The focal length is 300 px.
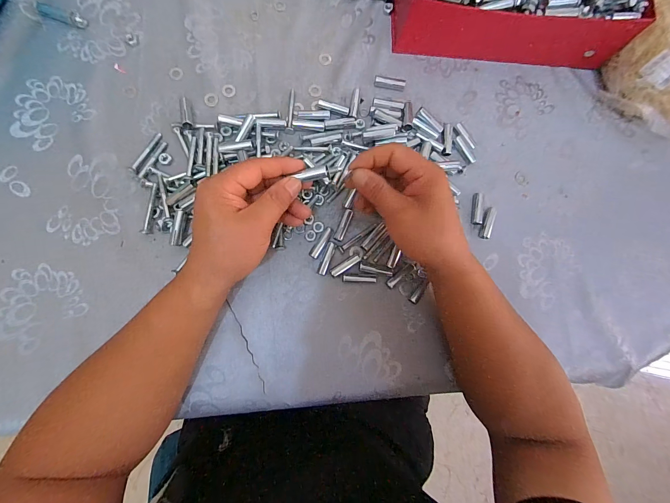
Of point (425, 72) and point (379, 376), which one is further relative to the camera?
point (425, 72)

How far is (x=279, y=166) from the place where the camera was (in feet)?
0.896

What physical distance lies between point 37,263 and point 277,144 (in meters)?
0.288

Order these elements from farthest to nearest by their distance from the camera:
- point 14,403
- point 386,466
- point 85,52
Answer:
point 386,466 > point 85,52 > point 14,403

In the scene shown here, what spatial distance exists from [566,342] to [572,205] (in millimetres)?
178

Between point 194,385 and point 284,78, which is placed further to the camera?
point 284,78

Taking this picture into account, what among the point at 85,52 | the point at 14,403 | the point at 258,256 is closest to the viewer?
the point at 258,256

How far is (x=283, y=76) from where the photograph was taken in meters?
0.379

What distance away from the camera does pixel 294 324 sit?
0.340 meters

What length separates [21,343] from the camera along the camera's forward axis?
12.16 inches

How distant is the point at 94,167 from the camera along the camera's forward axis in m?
0.338

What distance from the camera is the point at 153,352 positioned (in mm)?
253

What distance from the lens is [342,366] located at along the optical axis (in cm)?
34.1

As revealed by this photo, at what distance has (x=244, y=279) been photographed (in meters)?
0.340

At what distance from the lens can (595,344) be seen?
0.386 m

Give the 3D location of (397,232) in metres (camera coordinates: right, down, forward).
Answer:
(0.058, -0.018, 0.281)

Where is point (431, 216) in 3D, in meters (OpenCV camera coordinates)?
(0.083, -0.030, 0.260)

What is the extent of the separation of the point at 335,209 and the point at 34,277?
0.329 metres

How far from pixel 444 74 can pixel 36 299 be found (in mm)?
550

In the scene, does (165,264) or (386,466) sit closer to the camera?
(165,264)

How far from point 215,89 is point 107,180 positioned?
0.537ft

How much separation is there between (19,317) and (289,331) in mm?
275

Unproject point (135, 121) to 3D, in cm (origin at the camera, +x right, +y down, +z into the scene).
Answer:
(-23.1, -15.1, 34.9)
